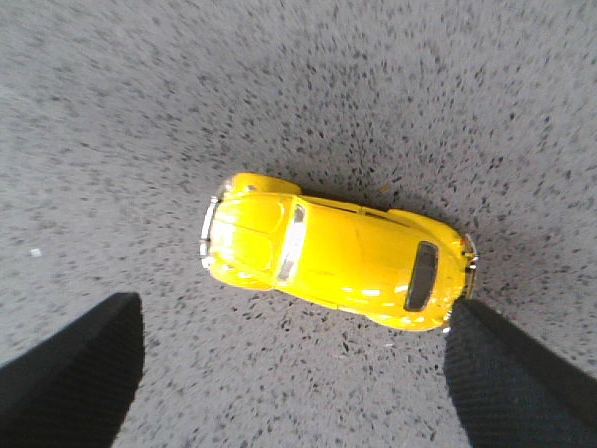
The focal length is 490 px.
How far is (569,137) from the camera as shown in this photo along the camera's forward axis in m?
0.210

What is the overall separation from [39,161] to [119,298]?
0.153 m

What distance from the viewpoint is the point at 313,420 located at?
0.214m

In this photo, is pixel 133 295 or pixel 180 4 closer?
pixel 133 295

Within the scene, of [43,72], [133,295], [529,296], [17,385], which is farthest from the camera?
[43,72]

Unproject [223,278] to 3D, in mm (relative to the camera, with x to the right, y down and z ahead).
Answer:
(-29, 21, 192)

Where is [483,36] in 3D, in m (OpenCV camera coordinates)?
(0.082, -0.083, 0.215)

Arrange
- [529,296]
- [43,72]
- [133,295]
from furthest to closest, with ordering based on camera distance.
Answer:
1. [43,72]
2. [529,296]
3. [133,295]

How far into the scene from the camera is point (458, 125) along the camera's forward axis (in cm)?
21.4

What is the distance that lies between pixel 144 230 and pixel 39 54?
0.098m

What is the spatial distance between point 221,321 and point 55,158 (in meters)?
0.108

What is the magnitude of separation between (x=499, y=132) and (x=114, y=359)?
0.591 feet

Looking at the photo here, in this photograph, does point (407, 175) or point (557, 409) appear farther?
point (407, 175)

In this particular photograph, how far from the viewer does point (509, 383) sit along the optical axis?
0.091m

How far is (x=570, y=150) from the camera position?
0.210 meters

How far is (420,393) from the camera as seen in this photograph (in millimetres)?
211

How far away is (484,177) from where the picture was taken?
21.2cm

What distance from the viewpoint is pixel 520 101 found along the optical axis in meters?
0.212

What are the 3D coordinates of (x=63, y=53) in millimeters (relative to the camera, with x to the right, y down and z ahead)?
(-110, -80, 231)

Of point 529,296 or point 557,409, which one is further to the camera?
point 529,296

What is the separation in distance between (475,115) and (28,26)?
211 mm

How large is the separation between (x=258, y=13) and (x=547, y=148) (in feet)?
0.465

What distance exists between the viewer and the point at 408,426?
21.1 centimetres
